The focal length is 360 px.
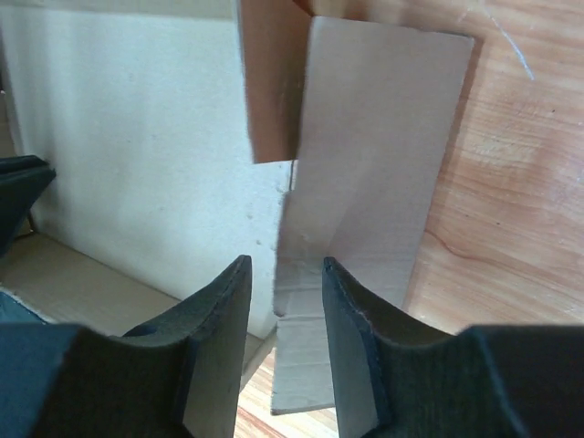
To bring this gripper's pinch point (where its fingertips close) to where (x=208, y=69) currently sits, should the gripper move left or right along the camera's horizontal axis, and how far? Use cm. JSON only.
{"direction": "left", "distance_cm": 3.5}

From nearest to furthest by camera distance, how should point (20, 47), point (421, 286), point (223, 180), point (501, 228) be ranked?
1. point (501, 228)
2. point (421, 286)
3. point (223, 180)
4. point (20, 47)

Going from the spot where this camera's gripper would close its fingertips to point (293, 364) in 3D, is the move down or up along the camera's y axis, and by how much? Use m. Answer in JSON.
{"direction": "down", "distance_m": 0.049}

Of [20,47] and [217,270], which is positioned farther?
[20,47]

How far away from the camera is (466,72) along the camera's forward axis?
0.429 ft

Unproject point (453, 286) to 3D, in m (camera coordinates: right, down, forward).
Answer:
(0.074, 0.032, 0.159)

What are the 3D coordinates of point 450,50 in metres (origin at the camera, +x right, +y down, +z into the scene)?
(0.057, -0.059, 0.125)

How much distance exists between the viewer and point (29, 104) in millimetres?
262

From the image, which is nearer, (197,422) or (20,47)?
(197,422)

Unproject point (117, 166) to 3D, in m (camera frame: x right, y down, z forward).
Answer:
(-0.116, -0.034, 0.238)

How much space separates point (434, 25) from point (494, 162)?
0.057m

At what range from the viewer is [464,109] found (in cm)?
13.5

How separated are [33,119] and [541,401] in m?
0.331

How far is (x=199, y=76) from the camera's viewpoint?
0.606 feet

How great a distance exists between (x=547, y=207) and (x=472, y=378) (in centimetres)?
12.8

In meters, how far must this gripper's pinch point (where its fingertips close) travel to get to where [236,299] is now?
0.041

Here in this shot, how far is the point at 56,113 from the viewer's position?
0.251 meters

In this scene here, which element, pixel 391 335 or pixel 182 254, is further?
pixel 182 254

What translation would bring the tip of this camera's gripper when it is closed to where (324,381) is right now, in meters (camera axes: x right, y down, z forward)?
(0.023, 0.061, 0.023)

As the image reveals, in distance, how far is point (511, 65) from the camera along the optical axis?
124 mm

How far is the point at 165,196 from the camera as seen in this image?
22.5 cm

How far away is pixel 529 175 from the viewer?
0.132m

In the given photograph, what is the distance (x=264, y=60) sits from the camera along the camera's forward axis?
0.117m

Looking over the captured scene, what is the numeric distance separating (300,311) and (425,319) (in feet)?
0.208

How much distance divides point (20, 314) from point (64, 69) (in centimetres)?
29.3

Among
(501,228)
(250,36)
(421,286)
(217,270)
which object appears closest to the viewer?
(250,36)

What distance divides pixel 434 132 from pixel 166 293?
8.22 inches
